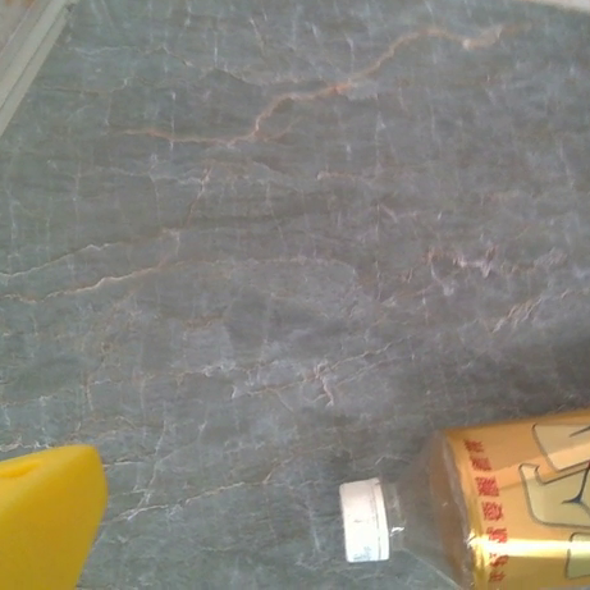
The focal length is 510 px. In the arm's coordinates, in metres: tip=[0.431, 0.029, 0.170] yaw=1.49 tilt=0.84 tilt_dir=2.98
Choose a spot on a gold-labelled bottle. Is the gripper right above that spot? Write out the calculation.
Gold-labelled bottle: at (545, 501)
Going straight down, the gripper lands at: (328, 479)
Gap right in the image ≈ 0.077 m
Gap up in the image ≈ -0.008 m
Image right, in the arm's axes = (cos(yaw), sin(yaw)) = (cos(1.49), sin(1.49)) = (0.081, 0.997)
Image up, in the arm's axes = (-sin(yaw), cos(yaw)) = (-0.997, 0.081)
Move = gap right × image right + gap up × image up = 0.077 × (0.081, 0.997) + (-0.008) × (-0.997, 0.081) = (0.014, 0.076) m
New position = tip + move = (0.431, 0.029) + (0.014, 0.076) = (0.445, 0.105) m
Distance to move = √(0.014² + 0.076²) = 0.077 m
Lined up (within 0.02 m)? 0.077 ≥ 0.02, so no
